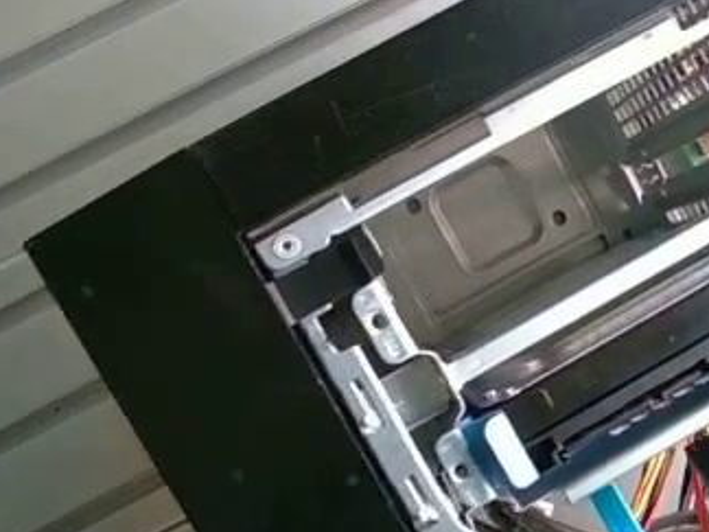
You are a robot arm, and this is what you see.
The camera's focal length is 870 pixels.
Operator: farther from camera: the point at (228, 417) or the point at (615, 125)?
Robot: point at (615, 125)
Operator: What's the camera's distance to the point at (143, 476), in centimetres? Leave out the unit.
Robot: 34.1
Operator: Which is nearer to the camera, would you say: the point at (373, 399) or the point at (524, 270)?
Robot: point at (373, 399)
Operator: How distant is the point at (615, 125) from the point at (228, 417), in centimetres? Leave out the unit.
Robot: 21.9
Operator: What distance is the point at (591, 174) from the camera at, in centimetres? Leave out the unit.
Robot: 34.4
